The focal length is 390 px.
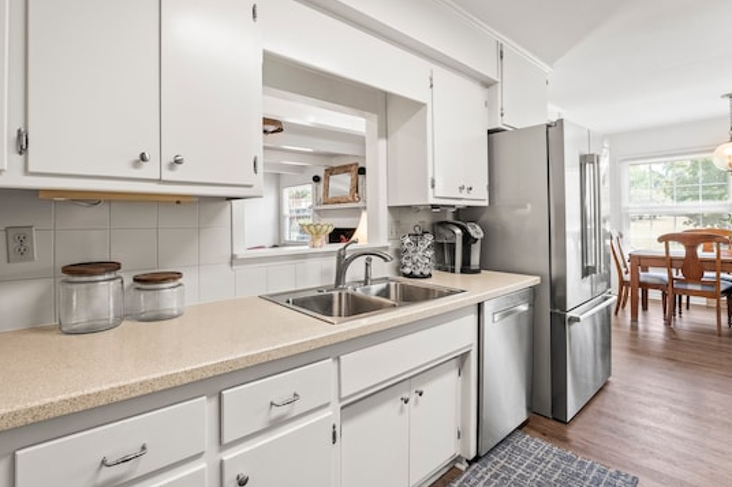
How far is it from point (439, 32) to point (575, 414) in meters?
2.35

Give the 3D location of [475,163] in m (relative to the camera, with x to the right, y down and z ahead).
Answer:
(0.68, -0.51, 2.46)

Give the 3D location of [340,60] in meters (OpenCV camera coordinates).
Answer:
(-0.12, -0.82, 1.70)

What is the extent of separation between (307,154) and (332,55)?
324cm

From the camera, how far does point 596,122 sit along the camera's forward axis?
5303 millimetres

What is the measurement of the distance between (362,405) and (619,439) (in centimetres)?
163

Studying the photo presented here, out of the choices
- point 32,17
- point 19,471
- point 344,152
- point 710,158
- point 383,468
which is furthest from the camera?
point 710,158

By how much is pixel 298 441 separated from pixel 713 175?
6.53m

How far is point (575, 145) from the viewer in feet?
7.64

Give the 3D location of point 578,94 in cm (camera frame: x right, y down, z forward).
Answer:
(214, -152, 400)

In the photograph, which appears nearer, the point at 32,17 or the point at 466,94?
the point at 32,17

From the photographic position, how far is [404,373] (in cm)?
151

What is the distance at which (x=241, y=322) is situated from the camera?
1.31 meters

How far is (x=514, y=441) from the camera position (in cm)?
214

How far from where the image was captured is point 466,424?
1.88 metres

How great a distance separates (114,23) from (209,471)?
1.26m

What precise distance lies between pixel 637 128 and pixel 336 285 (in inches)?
232

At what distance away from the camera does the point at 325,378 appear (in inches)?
48.1

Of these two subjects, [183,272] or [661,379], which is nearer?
[183,272]

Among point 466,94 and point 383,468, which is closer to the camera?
point 383,468

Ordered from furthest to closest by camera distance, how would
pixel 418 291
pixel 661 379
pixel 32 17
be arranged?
pixel 661 379
pixel 418 291
pixel 32 17

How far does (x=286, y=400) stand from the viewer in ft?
3.66

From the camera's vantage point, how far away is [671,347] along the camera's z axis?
3.64 meters
